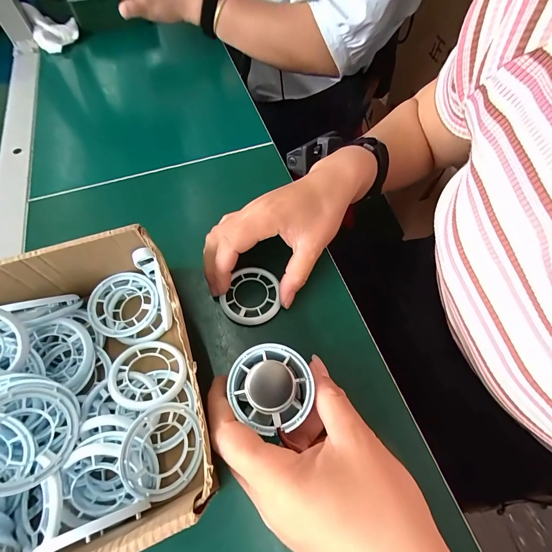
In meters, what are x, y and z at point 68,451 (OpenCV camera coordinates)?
(-0.130, 0.110, 0.176)

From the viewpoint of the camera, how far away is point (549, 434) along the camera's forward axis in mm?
201

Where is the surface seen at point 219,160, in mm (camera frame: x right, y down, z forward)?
(-73, -144, 372)

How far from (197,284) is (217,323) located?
0.153 feet

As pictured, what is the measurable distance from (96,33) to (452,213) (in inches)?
26.41

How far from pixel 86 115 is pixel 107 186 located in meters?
0.38

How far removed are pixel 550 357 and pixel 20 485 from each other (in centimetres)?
31.5

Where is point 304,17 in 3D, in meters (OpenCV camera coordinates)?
(0.039, -0.383, 0.452)

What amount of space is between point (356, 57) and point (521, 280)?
0.44 meters

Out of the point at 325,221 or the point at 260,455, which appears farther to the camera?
the point at 325,221

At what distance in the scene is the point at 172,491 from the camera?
0.622 feet

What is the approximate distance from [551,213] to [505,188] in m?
0.03

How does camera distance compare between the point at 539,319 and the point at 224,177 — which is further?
the point at 224,177

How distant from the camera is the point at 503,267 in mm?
210

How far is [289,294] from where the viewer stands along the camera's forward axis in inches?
10.24

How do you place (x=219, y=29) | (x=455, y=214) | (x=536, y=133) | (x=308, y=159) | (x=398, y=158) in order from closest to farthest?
(x=536, y=133)
(x=455, y=214)
(x=308, y=159)
(x=398, y=158)
(x=219, y=29)

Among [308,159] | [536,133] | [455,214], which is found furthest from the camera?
[308,159]

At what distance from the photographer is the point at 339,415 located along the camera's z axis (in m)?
0.17

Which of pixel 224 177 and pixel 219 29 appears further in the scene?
pixel 219 29

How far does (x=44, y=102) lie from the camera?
1.770 ft

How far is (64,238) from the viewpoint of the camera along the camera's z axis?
0.37 meters

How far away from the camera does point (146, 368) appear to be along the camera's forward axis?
0.765ft

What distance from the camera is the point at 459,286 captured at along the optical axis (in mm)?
239
